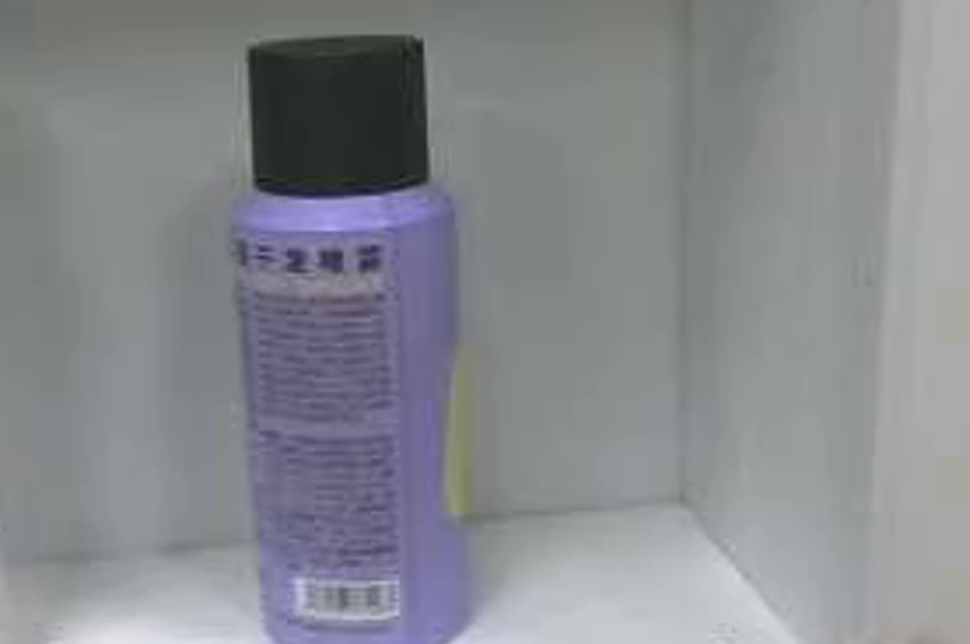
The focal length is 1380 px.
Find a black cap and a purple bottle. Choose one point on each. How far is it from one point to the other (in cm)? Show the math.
Black cap: at (334, 99), depth: about 25.6 cm
Purple bottle: at (341, 222), depth: about 25.7 cm
Offset in the image plane: about 2.3 cm
Depth offset = 25.7 - 25.6 = 0.1 cm
Total distance = sqrt(offset in the image plane^2 + depth offset^2) = sqrt(2.3^2 + 0.1^2) = 2.3 cm
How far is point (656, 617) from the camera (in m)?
0.291
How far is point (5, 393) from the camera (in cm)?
32.0
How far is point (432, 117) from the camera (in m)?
0.310
